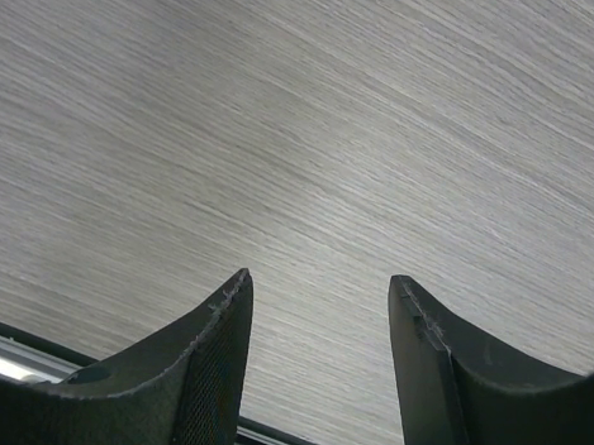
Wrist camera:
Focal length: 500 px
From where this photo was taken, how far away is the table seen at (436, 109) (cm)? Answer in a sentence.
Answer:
The depth of the table seen at (436, 109) is 29 centimeters.
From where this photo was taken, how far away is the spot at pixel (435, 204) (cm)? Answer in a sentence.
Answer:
The depth of the spot at pixel (435, 204) is 30 centimeters.
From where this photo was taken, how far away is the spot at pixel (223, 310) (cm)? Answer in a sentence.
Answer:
The depth of the spot at pixel (223, 310) is 11 centimeters.
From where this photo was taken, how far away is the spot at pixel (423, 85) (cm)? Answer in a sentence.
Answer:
The depth of the spot at pixel (423, 85) is 29 centimeters.
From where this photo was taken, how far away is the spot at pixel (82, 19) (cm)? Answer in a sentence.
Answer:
The depth of the spot at pixel (82, 19) is 27 centimeters.
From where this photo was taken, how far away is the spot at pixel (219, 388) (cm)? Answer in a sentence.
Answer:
The depth of the spot at pixel (219, 388) is 10 centimeters.
